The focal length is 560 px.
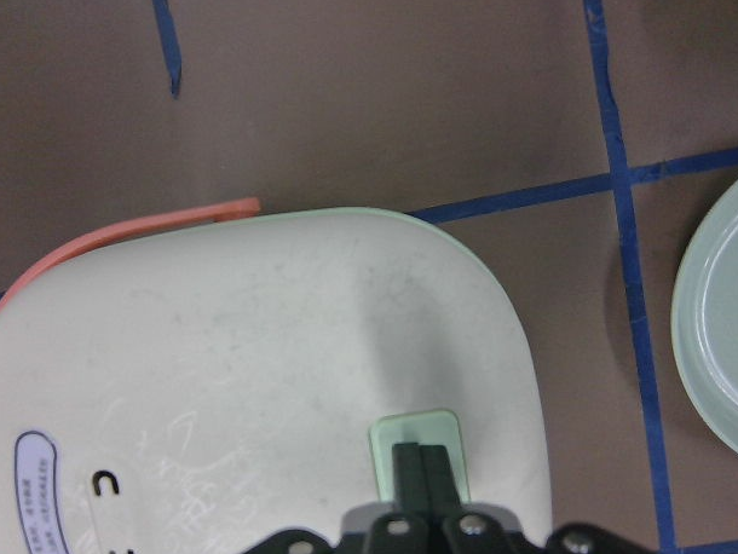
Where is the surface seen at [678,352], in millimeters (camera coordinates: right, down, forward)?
(172, 42, 306)

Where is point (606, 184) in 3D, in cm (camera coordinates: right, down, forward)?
(13.8, -5.4, 32.1)

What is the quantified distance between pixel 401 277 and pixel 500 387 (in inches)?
1.71

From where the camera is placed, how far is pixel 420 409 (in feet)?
0.526

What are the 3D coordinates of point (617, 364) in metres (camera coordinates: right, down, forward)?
(0.151, 0.053, 0.336)

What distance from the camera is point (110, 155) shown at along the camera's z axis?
34.6 centimetres

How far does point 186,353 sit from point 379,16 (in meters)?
0.240

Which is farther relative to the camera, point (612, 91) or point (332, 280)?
point (612, 91)

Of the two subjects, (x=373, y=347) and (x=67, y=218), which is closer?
(x=373, y=347)

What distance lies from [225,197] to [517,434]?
0.792 ft

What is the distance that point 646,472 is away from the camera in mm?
343

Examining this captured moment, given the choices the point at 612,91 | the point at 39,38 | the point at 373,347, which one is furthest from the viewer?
the point at 39,38

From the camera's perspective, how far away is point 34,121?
13.69 inches

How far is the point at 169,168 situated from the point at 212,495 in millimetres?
232

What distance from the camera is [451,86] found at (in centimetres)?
32.2

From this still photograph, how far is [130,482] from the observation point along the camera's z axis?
17.0 centimetres

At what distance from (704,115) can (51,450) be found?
0.350 m

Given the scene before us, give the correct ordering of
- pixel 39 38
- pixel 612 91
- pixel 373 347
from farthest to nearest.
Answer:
pixel 39 38, pixel 612 91, pixel 373 347

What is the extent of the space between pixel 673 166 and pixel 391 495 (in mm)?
261

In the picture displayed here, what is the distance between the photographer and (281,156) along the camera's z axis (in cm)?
33.7

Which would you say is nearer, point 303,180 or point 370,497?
point 370,497

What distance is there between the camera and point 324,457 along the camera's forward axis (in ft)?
0.536

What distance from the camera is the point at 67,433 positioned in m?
0.171
